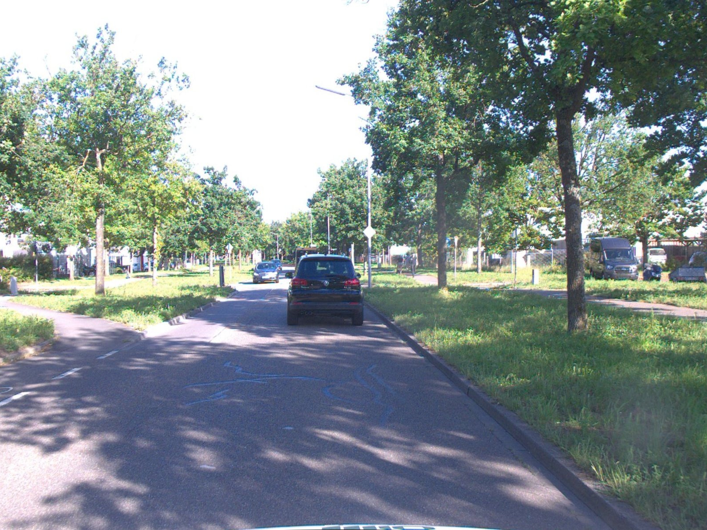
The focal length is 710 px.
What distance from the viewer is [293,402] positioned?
310 inches

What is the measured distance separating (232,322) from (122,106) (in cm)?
1014

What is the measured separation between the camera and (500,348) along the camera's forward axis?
1029 cm

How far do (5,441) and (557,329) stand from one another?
885 centimetres

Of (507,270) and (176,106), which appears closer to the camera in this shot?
(176,106)

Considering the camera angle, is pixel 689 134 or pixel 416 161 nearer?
pixel 689 134

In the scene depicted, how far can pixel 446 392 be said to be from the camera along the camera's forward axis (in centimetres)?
840

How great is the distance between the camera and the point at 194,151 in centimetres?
3495

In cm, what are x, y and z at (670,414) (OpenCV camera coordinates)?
(262, 118, 596)

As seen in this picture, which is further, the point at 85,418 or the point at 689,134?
the point at 689,134

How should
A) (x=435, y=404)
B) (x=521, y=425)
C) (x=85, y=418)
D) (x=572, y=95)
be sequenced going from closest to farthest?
(x=521, y=425)
(x=85, y=418)
(x=435, y=404)
(x=572, y=95)

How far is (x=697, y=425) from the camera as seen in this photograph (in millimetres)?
5369

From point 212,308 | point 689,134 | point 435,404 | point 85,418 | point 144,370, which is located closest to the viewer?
point 85,418

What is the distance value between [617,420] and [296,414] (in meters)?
3.04

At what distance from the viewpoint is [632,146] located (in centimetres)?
3104

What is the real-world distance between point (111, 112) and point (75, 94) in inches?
58.1

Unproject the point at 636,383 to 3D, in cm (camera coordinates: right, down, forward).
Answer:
(286, 114, 726)

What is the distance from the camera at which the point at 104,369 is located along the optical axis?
34.8 feet

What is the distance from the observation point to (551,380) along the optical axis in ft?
25.4

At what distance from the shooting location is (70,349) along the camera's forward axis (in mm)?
13591

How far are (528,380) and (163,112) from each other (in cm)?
1879

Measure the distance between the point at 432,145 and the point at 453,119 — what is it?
320 cm

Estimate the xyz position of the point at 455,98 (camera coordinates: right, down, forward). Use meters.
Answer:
(3.01, -4.68, 21.00)
